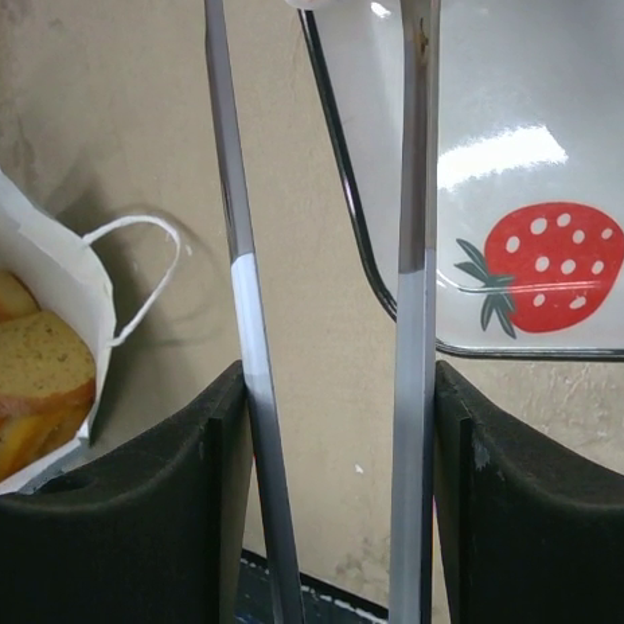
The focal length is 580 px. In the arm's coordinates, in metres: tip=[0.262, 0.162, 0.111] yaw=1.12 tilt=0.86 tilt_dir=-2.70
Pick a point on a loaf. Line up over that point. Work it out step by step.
Loaf: at (26, 358)
Where the gripper would land: (517, 277)
Gap right in the picture ≈ -0.379 m
Gap up in the picture ≈ -0.142 m
Picture right, in the arm's axes = (cos(yaw), sin(yaw)) = (cos(1.12), sin(1.12)) = (0.436, 0.900)
Picture up, in the arm's axes = (-sin(yaw), cos(yaw)) = (-0.900, 0.436)
Move = gap right * picture right + gap up * picture up = -0.379 * (0.436, 0.900) + (-0.142) * (-0.900, 0.436) = (-0.037, -0.403) m
Goal = tip + move = (0.262, 0.162) + (-0.037, -0.403) = (0.225, -0.241) m
Distance to move = sqrt((-0.037)^2 + (-0.403)^2) = 0.405 m
Lined up to begin with (within 0.02 m)? 0.405 >= 0.02, so no
